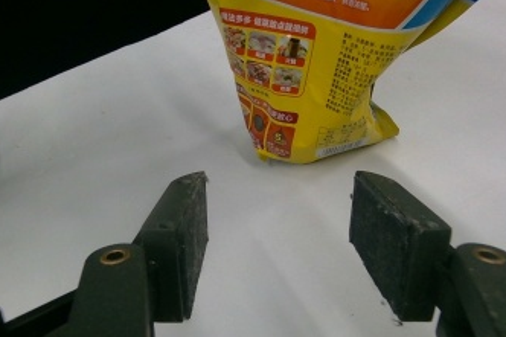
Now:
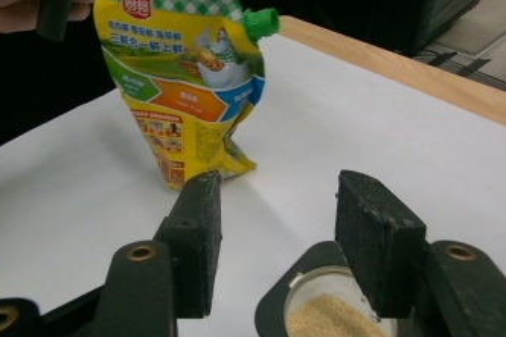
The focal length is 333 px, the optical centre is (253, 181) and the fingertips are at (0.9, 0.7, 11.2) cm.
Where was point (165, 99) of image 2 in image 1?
out of view
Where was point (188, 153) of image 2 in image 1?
[311, 96]
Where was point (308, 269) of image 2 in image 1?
out of view
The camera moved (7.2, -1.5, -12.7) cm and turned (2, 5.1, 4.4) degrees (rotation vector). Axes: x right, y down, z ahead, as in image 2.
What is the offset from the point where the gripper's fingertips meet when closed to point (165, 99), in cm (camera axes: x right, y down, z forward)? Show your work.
Same point in image 1: out of view, so can't triangulate
Depth by eye ≈ 28.2 cm
Right of the camera = (x - centre x) × depth / focal length = (165 - 253) × 28.2 / 333 = -7.5 cm
Down from the camera = (y - centre y) × depth / focal length = (99 - 181) × 28.2 / 333 = -6.9 cm
From the fingertips = (right, down, depth) - fingertips = (-7.5, -6.9, 28.2) - (0.9, 0.7, 11.2) = (-8.4, -7.6, 17.0) cm
Between the fingers? no
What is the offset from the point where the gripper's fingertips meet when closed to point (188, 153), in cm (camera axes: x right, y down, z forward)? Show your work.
Same point in image 1: (311, 96)
Lens distortion: small
Corrected for the turn = (311, 96) rotated by (-2, -5.1, -4.4) degrees = (274, 106)
Disparity in x = 274 - 188 = 86 px
Pixels from centre = 274 - 253 = 21 px
Depth = (focal length × move right - pixels from centre × move ahead) / disparity = (333 × 7.2 - 21 × (-12.7)) / 86 = (2397.6 - (-266.7)) / 86 = 2664.3 / 86 = 31.0 cm
Right of the camera = (x - centre x) × depth / focal length = (188 - 253) × 31.0 / 333 = -6.1 cm
Down from the camera = (y - centre y) × depth / focal length = (153 - 181) × 31.0 / 333 = -2.6 cm
From the fingertips = (right, down, depth) - fingertips = (-6.1, -2.6, 31.0) - (0.9, 0.7, 11.2) = (-7.0, -3.3, 19.8) cm
Between the fingers? no
